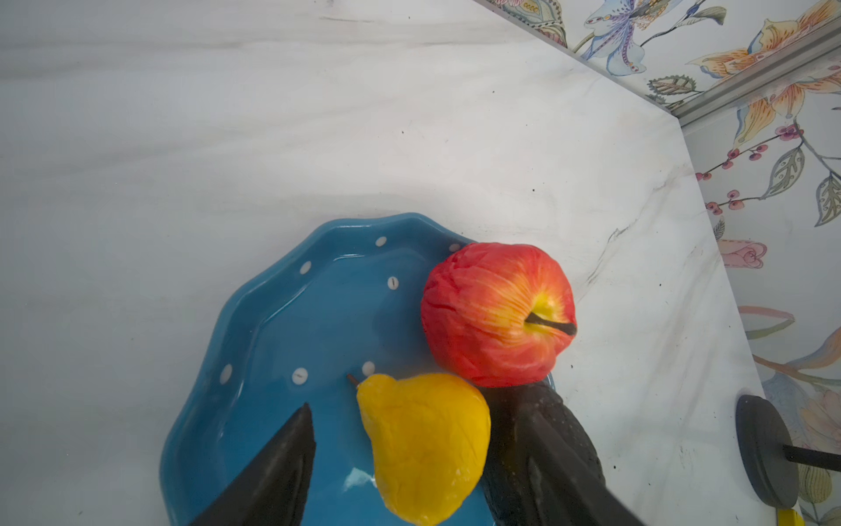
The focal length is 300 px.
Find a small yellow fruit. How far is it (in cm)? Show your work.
Pixel: (423, 446)
Edges: (372, 450), (487, 448)
Apparent span = √((487 - 372)² + (450 - 448)²) = 115 px
True span ≈ 4.3 cm
Distance = focal length × true span / apparent span = 300 × 4.3 / 115 = 11.2 cm
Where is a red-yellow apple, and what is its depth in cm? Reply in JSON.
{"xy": [492, 314], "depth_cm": 11.6}
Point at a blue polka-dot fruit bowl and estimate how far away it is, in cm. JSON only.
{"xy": [273, 328], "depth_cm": 13.2}
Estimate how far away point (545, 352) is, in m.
0.12
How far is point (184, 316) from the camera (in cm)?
12.8
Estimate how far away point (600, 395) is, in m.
0.25
